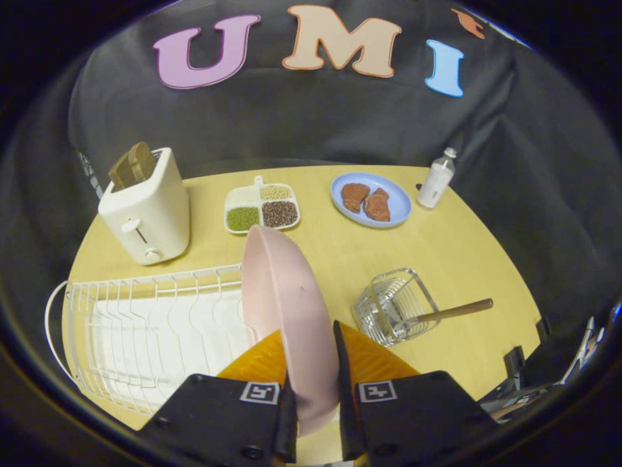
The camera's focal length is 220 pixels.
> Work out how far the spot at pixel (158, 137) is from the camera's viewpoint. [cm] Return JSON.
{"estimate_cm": 52}
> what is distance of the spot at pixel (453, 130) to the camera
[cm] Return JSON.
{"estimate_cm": 67}
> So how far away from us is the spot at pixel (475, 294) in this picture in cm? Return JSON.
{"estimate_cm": 36}
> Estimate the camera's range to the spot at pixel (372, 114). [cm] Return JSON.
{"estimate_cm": 64}
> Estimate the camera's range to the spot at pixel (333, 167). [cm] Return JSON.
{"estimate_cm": 69}
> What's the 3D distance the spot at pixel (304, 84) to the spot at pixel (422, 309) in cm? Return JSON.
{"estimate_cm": 74}
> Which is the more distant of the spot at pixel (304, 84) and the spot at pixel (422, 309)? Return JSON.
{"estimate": "spot at pixel (304, 84)"}
